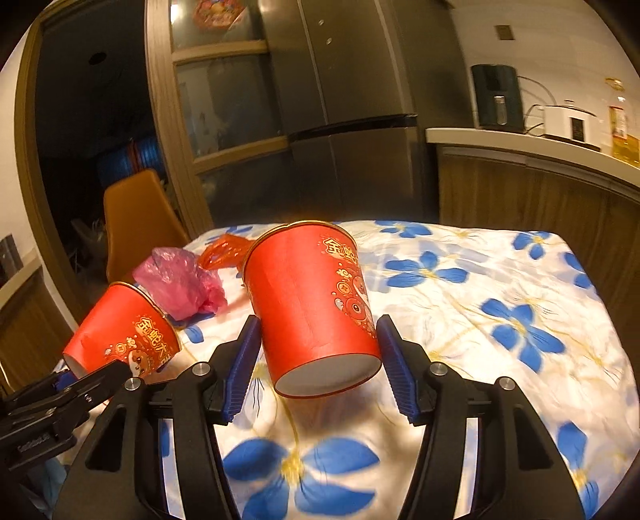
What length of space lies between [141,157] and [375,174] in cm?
633.1

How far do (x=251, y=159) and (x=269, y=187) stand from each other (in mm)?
190

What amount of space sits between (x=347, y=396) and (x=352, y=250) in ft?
0.339

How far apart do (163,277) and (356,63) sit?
0.846m

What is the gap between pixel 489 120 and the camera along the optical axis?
27.31 inches

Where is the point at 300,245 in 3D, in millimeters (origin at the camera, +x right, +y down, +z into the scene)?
(-10, -9, 133)

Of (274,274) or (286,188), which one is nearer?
(274,274)

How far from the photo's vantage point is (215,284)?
0.914 feet

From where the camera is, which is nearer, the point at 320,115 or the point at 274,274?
the point at 274,274

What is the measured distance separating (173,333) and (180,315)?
0.081m

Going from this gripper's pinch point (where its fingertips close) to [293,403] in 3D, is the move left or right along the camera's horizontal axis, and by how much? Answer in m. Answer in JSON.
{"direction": "left", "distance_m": 0.020}

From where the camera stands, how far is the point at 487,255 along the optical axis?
292mm

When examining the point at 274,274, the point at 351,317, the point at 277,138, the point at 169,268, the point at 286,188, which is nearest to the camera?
the point at 351,317

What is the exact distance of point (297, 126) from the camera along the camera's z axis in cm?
105.1

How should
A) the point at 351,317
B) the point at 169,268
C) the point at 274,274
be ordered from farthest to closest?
the point at 169,268 → the point at 274,274 → the point at 351,317

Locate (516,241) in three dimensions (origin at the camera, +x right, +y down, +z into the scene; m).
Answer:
(0.315, -0.033, 0.301)

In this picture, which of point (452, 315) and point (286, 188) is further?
point (286, 188)

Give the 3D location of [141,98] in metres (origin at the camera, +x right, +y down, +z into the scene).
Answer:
(-2.898, -2.676, 2.573)

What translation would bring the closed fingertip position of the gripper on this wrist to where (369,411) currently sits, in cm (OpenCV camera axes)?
(3.3, 6.4, 1.3)

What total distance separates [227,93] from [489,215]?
1.277 metres

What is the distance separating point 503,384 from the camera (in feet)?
0.197

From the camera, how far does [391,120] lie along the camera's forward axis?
67.1 cm

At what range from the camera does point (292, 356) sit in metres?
0.096

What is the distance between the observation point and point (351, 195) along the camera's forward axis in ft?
3.238

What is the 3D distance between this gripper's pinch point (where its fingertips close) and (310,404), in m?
0.071

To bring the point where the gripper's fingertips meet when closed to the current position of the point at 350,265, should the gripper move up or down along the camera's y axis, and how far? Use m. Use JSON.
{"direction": "up", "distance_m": 0.035}

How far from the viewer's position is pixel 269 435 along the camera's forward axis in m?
0.138
